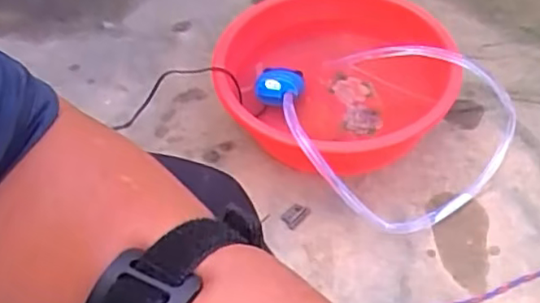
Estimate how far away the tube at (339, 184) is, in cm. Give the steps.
Edge pixels: (331, 189), (489, 74)
True size ≈ 30.7 cm
Apparent size = √((489 - 331)² + (189 - 74)²) = 195 px
Focal length ≈ 620 px
Distance = focal length × true size / apparent size = 620 × 30.7 / 195 = 97.6 cm
